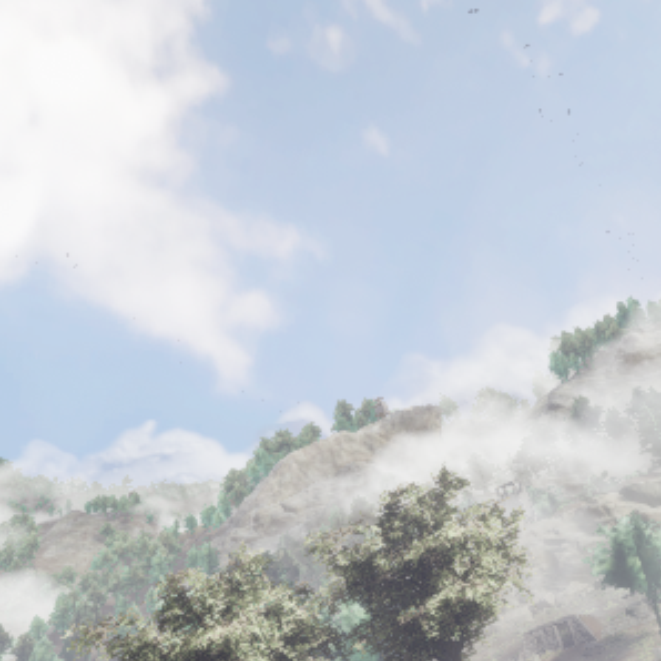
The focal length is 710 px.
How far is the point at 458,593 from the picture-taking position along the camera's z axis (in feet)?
86.1

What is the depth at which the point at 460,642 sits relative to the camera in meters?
28.7

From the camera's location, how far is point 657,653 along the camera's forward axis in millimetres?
36208

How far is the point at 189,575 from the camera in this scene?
2729 cm

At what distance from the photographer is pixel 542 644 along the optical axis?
198ft

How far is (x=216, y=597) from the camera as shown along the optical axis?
2745 cm

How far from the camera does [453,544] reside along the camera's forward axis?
26043 mm

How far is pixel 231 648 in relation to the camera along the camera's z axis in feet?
86.5

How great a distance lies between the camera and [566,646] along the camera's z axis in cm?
5571
